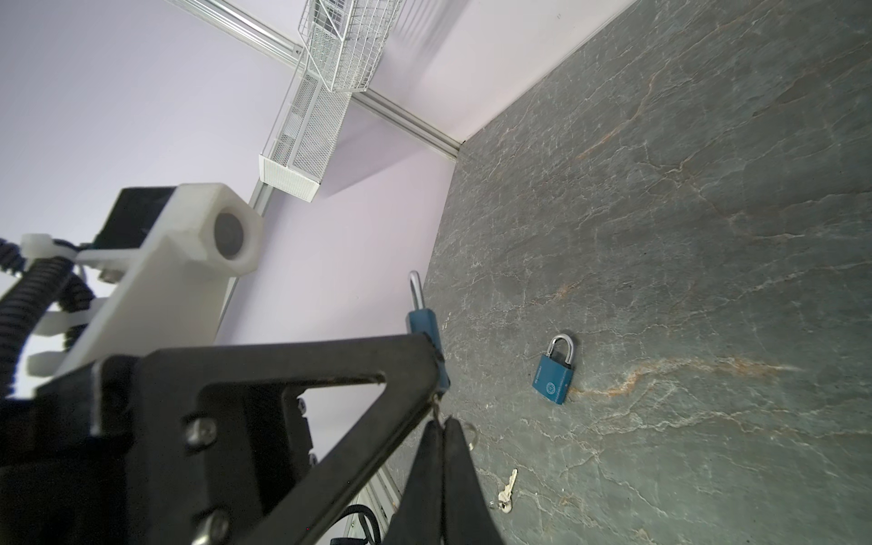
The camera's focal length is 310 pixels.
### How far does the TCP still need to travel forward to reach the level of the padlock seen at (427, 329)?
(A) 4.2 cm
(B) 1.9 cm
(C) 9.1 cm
B

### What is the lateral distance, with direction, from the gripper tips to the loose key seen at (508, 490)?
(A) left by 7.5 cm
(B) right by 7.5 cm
B

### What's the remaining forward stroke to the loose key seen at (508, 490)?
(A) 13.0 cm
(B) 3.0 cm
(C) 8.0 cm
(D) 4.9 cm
A

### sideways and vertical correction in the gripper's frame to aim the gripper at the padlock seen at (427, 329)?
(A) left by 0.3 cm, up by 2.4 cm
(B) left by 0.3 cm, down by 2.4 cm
A

